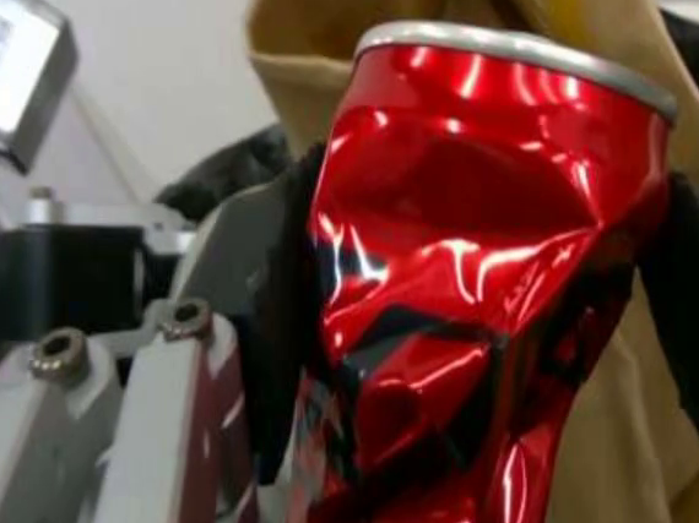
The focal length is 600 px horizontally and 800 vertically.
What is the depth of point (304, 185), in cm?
11.9
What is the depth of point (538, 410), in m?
0.104
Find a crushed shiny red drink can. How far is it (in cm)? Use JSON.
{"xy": [489, 201], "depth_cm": 10.0}
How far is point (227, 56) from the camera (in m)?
0.736
